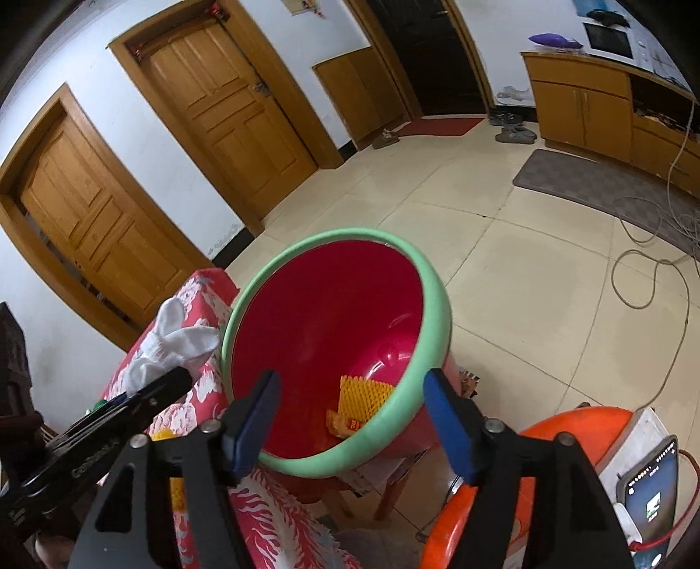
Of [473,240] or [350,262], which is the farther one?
[473,240]

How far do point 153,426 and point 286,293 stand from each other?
242mm

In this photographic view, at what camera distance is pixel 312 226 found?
5.082 feet

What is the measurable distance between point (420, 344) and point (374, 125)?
8.210ft

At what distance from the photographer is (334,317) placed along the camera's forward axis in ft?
1.223

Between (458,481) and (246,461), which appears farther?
(458,481)

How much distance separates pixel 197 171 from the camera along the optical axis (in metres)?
1.405

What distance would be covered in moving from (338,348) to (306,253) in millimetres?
164

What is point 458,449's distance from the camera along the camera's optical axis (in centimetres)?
6.9

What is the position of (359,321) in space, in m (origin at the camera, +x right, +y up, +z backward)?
(0.013, -0.026, -0.389)

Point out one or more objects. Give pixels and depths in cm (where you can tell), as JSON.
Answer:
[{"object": "orange stool", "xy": [581, 426]}, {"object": "yellow foam net", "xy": [363, 392]}, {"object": "sock", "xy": [171, 339], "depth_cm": 15.6}, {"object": "orange snack packet", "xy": [346, 423]}, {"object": "phone", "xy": [652, 495]}, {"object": "tiled floor", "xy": [525, 263], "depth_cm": 74.9}]

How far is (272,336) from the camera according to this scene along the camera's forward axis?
33.3 centimetres

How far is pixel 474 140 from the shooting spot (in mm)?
1404

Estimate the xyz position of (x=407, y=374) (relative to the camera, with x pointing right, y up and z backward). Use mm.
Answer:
(33, -41, -152)

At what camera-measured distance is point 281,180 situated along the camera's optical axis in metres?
2.050

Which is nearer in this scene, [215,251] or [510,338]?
[510,338]

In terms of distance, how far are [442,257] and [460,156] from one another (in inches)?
34.30

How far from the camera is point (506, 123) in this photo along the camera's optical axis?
1.341 meters
